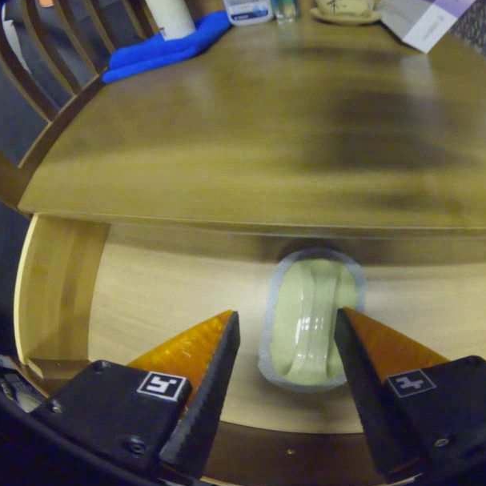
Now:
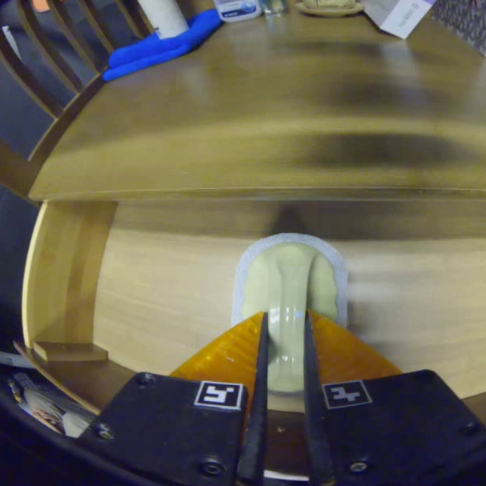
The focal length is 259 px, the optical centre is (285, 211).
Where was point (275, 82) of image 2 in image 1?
[287, 94]
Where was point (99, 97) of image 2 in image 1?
[97, 100]
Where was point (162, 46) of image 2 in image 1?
[167, 48]
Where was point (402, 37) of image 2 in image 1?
[424, 51]
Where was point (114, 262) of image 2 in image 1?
[109, 278]
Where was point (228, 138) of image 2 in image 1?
[236, 158]
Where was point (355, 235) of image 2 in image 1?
[365, 260]
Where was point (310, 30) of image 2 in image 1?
[324, 39]
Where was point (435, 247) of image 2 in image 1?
[446, 271]
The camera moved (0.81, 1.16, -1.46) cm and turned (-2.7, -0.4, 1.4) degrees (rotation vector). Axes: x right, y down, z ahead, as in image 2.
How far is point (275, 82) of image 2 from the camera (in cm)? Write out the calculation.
Same point in image 1: (287, 94)
Lens distortion: too large to triangulate
Depth by eye ≈ 16.4 cm
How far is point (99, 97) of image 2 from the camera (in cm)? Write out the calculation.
Same point in image 1: (97, 100)
Lens distortion: too large to triangulate
Depth by eye ≈ 21.8 cm
